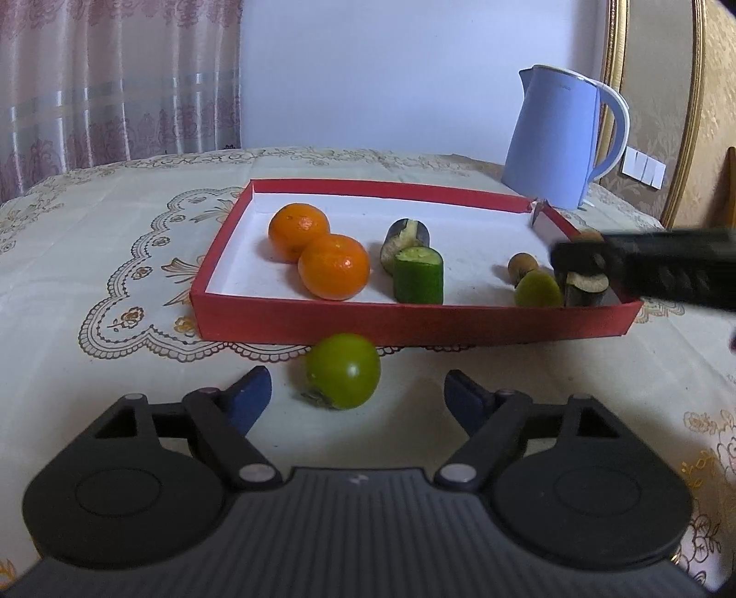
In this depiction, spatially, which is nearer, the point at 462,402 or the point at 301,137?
the point at 462,402

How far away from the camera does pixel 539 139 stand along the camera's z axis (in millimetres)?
453

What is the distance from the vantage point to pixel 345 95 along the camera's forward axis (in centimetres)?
103.7

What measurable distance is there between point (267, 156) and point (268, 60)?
2.686 ft

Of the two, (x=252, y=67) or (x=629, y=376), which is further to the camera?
(x=252, y=67)

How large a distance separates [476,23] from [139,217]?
1085 mm

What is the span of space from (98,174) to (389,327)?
0.56 m

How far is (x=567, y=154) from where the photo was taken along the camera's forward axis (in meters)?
0.44

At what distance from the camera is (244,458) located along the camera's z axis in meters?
0.07

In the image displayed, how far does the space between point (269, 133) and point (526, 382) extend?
1.26 meters

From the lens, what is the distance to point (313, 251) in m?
0.21

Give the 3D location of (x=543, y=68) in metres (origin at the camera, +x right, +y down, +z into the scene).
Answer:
(0.295, -0.357, 0.404)

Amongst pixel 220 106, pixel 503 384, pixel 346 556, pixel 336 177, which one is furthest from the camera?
pixel 220 106

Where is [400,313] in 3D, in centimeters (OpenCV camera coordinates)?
(2.1, 1.1, 17.6)

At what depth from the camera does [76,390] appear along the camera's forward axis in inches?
5.28

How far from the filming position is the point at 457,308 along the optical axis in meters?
0.18

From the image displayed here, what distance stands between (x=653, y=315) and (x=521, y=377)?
217 millimetres

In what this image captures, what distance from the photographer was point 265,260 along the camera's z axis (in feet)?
0.83

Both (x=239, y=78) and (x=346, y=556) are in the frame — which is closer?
(x=346, y=556)

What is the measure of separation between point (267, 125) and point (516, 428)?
1315mm

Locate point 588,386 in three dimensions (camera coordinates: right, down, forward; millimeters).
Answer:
(145, 60, 176)

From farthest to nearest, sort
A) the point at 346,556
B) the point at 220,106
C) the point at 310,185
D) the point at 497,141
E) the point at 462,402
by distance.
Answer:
the point at 220,106
the point at 497,141
the point at 310,185
the point at 462,402
the point at 346,556

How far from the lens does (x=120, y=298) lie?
0.663 ft
